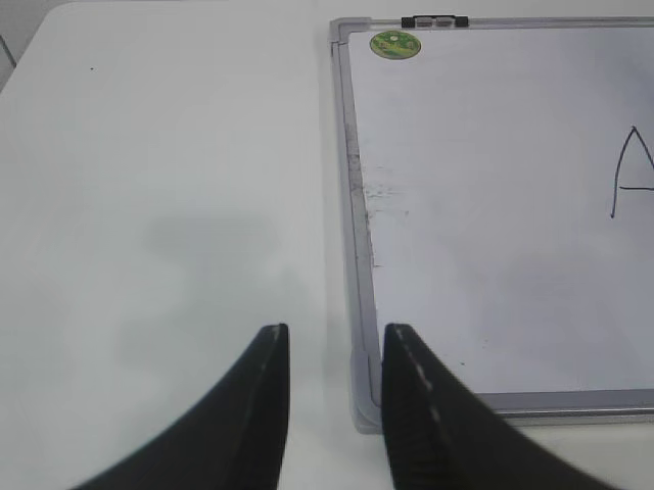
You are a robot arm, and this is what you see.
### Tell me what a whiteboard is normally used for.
A whiteboard is normally used for writing or drawing with markers that can be wiped off.

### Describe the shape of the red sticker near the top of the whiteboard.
The sticker-like patch near the top of the board is green, not red, and it is roughly oval.

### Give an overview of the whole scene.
A whiteboard with a grey frame lies on a pale, smooth surface, with part of the board out of view on the right. It has a green oval patch near its top edge and some black marker lines on the right. Two dark gripper fingers reach in from the bottom of the photo.

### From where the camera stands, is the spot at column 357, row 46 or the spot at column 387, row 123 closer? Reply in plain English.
The spot at column 387, row 123 is closer to the camera.

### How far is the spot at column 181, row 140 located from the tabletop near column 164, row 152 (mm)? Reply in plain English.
About 20 millimetres, straight-line.

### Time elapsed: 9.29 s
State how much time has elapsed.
The elapsed time is 9.29 s.

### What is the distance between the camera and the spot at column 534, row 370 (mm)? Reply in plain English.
Its depth is about 325 millimetres.

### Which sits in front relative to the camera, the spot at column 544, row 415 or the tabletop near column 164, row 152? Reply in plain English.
Going with the spot at column 544, row 415.

